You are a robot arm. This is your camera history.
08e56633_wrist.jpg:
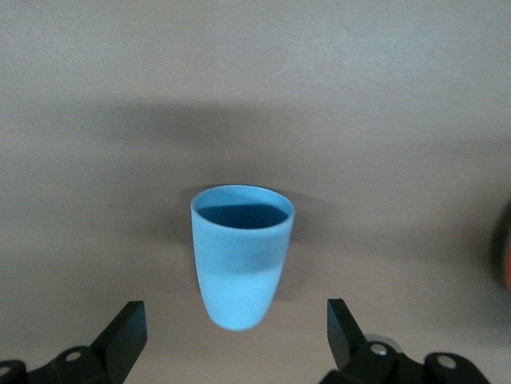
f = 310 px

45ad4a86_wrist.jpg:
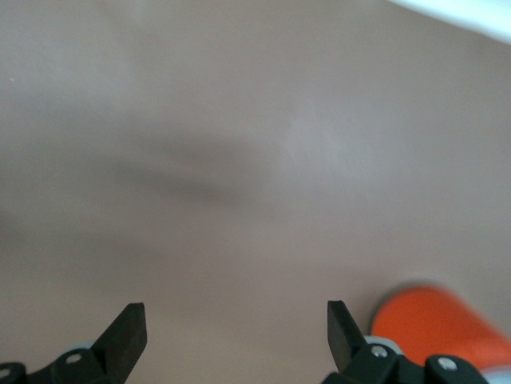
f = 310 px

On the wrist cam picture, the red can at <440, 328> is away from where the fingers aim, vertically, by 158 millimeters down.
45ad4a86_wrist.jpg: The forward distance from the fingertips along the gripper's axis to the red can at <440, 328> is 246 millimeters.
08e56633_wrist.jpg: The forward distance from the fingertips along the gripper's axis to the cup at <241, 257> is 60 millimeters.
